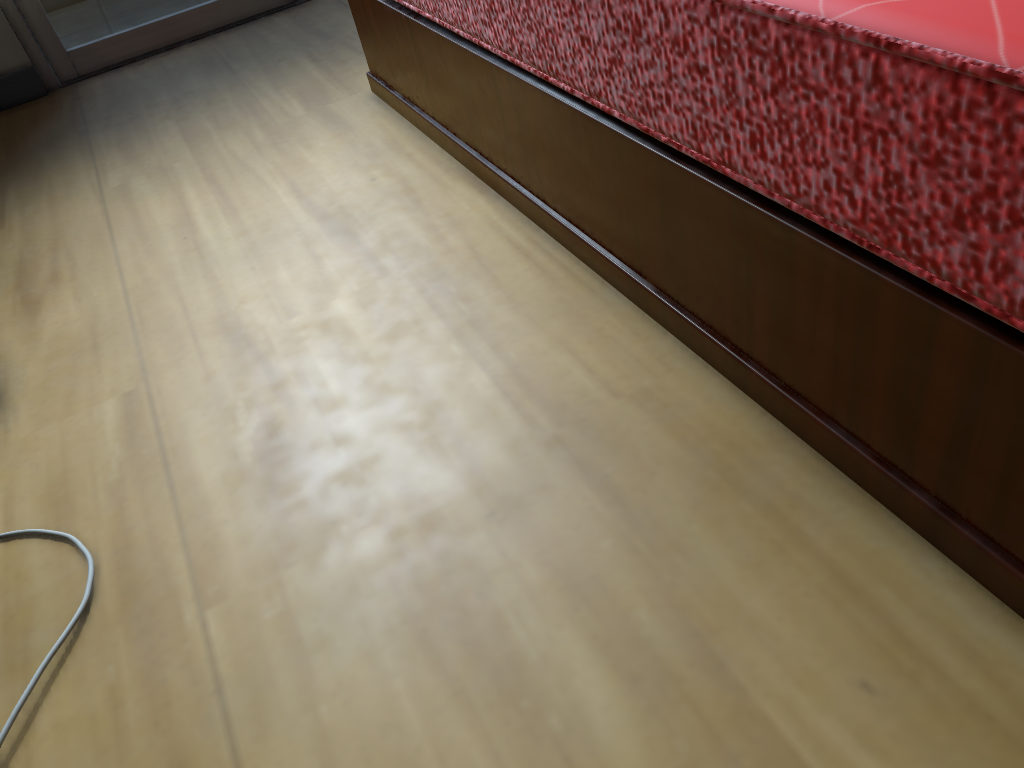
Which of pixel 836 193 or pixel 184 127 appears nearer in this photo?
pixel 836 193

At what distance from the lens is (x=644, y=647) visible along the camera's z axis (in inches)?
27.83

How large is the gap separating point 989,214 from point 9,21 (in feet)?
8.259

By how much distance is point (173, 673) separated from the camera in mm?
784

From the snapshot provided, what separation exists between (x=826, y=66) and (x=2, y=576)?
0.966m

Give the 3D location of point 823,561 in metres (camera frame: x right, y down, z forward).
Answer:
(0.275, 0.157, 0.734)

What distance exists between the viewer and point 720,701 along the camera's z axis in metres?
0.659

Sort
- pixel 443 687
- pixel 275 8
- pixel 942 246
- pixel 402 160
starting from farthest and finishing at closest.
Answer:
pixel 275 8 → pixel 402 160 → pixel 443 687 → pixel 942 246

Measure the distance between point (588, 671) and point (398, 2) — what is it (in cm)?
118.4

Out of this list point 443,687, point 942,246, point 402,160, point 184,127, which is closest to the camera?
point 942,246

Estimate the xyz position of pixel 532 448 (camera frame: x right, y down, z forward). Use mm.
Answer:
(22, 71, 911)

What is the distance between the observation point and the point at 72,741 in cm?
75.0

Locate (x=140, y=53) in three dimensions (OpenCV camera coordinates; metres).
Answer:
(-1.078, -0.959, 2.417)

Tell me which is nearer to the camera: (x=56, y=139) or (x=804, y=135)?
(x=804, y=135)

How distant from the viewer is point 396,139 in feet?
5.301

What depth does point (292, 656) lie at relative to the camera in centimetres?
77.1

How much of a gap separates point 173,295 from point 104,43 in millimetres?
1460

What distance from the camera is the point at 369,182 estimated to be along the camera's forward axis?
4.908 ft

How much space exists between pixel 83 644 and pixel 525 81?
83.1cm

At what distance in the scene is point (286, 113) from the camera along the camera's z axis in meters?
1.845

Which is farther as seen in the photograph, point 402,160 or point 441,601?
point 402,160

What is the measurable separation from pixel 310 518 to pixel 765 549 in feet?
1.542

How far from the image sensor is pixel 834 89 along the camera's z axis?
60.5cm
